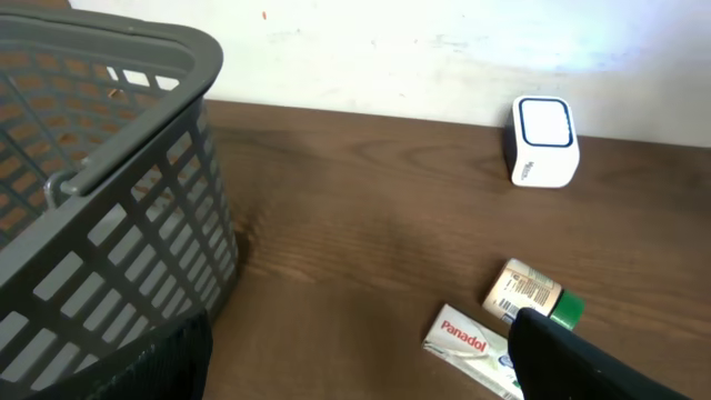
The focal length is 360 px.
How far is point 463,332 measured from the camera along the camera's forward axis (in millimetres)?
373

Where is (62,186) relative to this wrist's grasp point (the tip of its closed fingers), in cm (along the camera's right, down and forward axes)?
(-14.1, -4.0, 7.6)

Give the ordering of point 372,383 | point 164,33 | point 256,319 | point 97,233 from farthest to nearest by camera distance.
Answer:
point 256,319 > point 372,383 > point 164,33 > point 97,233

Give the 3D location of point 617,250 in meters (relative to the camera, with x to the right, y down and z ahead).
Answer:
(0.339, 0.066, 0.468)

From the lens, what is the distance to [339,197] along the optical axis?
52.8 centimetres

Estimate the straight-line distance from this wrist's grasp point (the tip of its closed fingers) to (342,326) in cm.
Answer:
32.9

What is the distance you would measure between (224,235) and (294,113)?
351 mm

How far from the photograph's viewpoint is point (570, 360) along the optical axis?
69mm

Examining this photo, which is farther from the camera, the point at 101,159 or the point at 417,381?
the point at 417,381

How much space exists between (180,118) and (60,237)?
104 millimetres

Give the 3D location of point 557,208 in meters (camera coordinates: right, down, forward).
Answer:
(0.284, 0.012, 0.513)

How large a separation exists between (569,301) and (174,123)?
0.39 metres

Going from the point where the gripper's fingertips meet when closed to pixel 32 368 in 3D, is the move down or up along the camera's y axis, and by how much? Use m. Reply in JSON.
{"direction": "down", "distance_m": 0.057}

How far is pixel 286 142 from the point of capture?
605mm

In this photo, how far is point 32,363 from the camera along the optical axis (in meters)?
0.19

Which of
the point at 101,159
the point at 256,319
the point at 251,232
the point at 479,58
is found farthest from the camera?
the point at 479,58

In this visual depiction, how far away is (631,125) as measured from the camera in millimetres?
580

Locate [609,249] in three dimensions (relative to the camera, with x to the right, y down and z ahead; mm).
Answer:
(330, 65, 469)

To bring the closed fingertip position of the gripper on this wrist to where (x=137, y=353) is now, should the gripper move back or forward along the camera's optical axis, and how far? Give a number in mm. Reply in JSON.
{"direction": "back", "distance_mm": 25}

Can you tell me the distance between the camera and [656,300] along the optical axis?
42.4 centimetres

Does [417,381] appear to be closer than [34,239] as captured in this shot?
No

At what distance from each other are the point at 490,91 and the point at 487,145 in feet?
0.28

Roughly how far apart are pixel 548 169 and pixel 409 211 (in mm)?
206

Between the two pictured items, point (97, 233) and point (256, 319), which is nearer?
point (97, 233)

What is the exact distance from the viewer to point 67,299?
7.88 inches

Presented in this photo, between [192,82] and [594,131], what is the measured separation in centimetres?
62.8

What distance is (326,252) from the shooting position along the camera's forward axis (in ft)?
1.53
